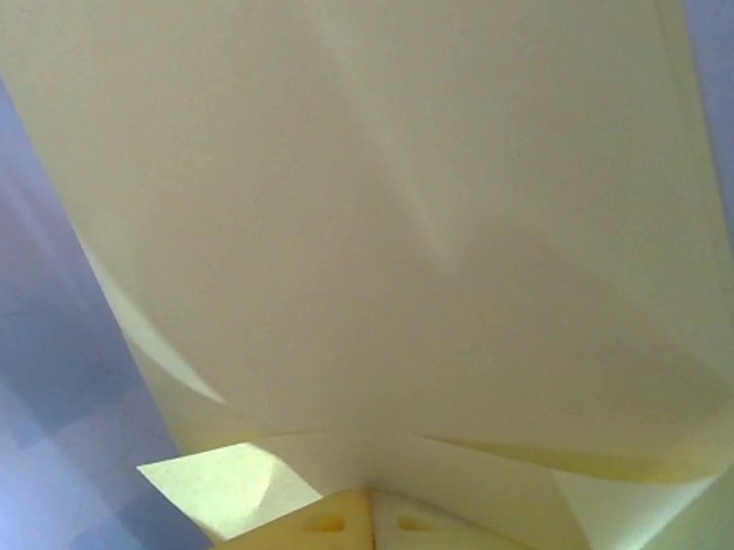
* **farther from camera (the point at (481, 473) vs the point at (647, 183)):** point at (481, 473)
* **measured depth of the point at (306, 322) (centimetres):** 8.4
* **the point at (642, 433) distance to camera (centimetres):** 6.0
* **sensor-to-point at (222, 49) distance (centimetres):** 7.5
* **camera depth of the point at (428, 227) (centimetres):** 6.7
